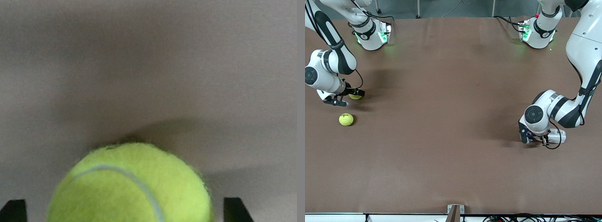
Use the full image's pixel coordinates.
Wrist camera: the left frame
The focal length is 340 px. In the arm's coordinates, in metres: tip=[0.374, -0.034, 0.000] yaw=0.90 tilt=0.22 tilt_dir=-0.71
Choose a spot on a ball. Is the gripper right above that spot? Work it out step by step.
Ball: at (128, 217)
Where the gripper would land: (126, 195)
Gap right in the image ≈ 0.004 m
Gap up in the image ≈ 0.030 m, after correcting for the viewing angle (in raw pixels, the point is below the landing spot)
Image right, in the arm's axes = (cos(yaw), sin(yaw)) = (cos(0.90), sin(0.90)) = (0.622, 0.783)
Image up, in the arm's axes = (-sin(yaw), cos(yaw)) = (-0.783, 0.622)
Move = gap right * image right + gap up * image up = 0.004 * (0.622, 0.783) + 0.030 * (-0.783, 0.622) = (-0.021, 0.022) m
Goal = tip + move = (0.374, -0.034) + (-0.021, 0.022) = (0.353, -0.012) m
Distance to move = sqrt((-0.021)^2 + 0.022^2) = 0.030 m
Lined up (within 0.02 m)? 0.030 >= 0.02, so no
